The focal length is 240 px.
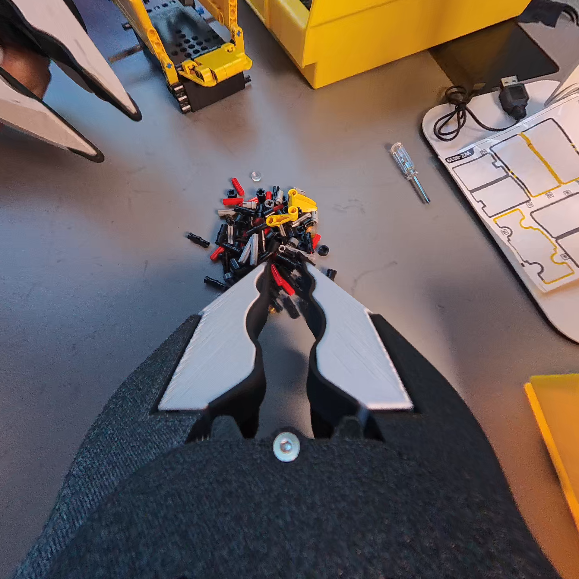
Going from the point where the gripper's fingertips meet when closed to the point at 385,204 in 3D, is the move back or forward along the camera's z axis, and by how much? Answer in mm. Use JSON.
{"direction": "forward", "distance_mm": 41}

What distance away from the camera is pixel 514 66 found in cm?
24.5

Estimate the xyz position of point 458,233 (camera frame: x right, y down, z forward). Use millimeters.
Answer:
(130, -43, 187)

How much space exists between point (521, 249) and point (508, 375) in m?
0.090

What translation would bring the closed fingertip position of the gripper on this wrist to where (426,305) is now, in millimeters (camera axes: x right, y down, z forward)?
(95, 25, 17)

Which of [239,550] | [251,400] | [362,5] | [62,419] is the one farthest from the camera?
[362,5]

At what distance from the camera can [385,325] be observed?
90 millimetres

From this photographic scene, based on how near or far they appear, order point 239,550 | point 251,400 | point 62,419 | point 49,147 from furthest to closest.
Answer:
point 49,147 → point 62,419 → point 251,400 → point 239,550

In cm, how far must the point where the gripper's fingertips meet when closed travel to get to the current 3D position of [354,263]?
5.5

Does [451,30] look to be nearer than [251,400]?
No

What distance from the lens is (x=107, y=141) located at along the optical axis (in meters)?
0.209

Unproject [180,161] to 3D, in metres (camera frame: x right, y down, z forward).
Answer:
(-0.091, -0.107, 0.204)

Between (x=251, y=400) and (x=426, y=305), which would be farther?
(x=426, y=305)

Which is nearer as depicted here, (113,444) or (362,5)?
(113,444)

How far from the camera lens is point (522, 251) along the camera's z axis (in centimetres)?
17.5

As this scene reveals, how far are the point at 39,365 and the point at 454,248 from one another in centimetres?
29.5

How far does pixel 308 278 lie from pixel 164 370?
0.077m

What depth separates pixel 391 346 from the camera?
0.080 meters

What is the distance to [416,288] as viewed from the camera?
0.567 feet

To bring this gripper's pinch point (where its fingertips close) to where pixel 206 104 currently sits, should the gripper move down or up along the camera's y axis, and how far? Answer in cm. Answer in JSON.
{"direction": "up", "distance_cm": 15.4}

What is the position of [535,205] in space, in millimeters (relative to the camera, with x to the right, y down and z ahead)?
(185, -63, 183)

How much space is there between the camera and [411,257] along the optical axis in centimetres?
18.1

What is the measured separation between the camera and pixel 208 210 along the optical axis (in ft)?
0.624

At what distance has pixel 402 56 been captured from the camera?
24.2 cm

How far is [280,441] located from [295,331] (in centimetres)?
11.0

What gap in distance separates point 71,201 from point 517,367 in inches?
13.47

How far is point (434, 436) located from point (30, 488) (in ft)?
0.678
